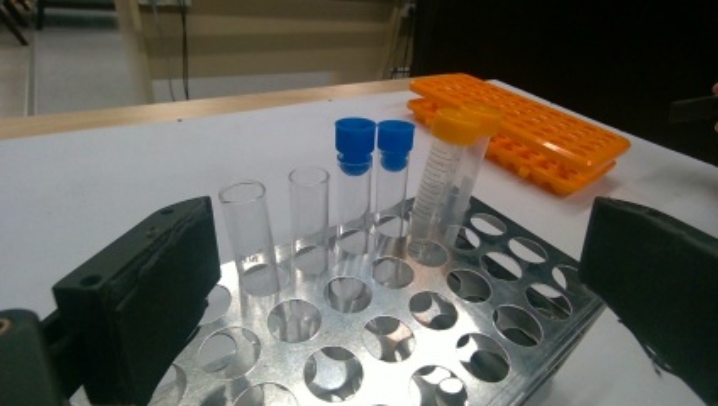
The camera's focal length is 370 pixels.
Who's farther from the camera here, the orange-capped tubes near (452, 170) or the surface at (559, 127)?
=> The surface at (559, 127) is the more distant one.
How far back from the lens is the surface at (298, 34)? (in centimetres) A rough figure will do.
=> Roughly 165 centimetres from the viewpoint.
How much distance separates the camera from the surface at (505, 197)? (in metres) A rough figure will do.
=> Around 0.37 metres.
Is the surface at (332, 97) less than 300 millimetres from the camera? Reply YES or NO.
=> NO.
